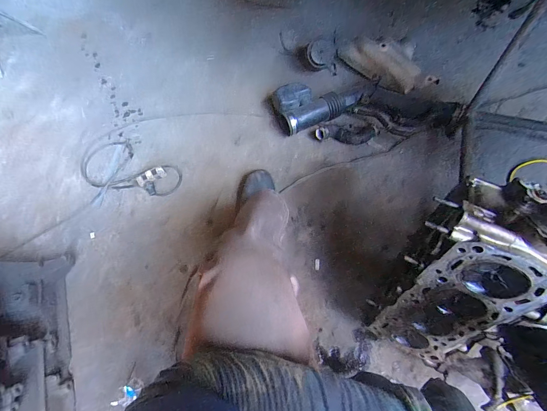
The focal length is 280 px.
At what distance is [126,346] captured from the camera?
734mm

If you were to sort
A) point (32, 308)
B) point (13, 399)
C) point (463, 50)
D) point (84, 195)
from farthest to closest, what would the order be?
point (84, 195) → point (463, 50) → point (32, 308) → point (13, 399)

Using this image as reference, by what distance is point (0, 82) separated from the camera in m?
1.22

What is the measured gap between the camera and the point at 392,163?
0.91 meters

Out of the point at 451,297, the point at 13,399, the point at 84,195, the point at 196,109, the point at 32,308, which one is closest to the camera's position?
the point at 451,297

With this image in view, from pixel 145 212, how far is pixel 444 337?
84.8cm

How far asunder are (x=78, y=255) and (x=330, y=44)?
111.6 cm

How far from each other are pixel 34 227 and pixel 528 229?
1.23 metres

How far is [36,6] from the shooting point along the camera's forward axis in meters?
1.45

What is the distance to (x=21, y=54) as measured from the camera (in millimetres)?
1287

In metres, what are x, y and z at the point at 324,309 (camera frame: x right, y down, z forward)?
(0.132, 0.272, 0.731)

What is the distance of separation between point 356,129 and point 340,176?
0.18m

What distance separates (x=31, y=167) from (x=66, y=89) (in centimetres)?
37.8

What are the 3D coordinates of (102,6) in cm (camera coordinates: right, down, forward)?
(-85.4, -99.4, 140.3)

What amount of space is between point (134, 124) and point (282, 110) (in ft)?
1.87

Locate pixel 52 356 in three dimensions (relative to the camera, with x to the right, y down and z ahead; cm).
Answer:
(-54.6, 37.4, 69.4)

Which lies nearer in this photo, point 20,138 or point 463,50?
point 463,50

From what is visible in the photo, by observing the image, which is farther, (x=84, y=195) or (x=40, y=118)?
(x=40, y=118)

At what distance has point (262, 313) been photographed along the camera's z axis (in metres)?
0.30

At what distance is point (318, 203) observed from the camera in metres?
0.88

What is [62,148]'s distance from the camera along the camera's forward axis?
1.03 meters

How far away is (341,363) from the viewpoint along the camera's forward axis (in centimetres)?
67.8

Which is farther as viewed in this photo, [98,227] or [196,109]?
[196,109]
